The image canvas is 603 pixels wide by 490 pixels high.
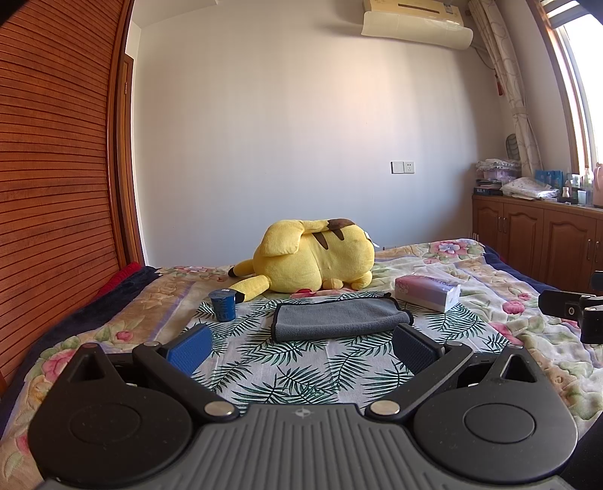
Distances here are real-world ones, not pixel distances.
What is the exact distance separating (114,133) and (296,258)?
802 mm

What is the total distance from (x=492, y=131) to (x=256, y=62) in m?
1.800

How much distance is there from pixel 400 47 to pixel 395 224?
1337mm

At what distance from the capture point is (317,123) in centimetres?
165.9

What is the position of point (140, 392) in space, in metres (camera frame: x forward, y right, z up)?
(0.060, -0.044, -0.036)

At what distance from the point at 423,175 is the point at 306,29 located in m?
1.335

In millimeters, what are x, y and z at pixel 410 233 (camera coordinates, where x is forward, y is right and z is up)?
(1847, 735, 183)

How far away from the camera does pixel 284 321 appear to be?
589mm

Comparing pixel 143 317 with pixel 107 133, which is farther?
pixel 107 133

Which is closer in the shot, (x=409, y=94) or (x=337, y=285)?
(x=337, y=285)

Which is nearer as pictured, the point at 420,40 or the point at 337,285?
the point at 337,285

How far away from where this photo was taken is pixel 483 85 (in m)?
1.542

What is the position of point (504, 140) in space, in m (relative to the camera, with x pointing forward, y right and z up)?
(1.647, 1.573, 0.942)

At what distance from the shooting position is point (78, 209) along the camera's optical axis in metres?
0.630

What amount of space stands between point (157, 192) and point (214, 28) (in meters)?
1.298

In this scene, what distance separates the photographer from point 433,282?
0.608m

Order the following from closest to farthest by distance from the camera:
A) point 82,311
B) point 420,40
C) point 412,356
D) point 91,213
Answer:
point 412,356 < point 82,311 < point 91,213 < point 420,40

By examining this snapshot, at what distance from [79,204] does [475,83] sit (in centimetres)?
250.5

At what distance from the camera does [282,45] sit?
150.2cm

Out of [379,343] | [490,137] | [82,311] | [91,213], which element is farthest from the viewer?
[490,137]

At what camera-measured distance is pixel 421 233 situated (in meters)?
1.847

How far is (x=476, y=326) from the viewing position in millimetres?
498

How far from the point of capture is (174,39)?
143.2 centimetres
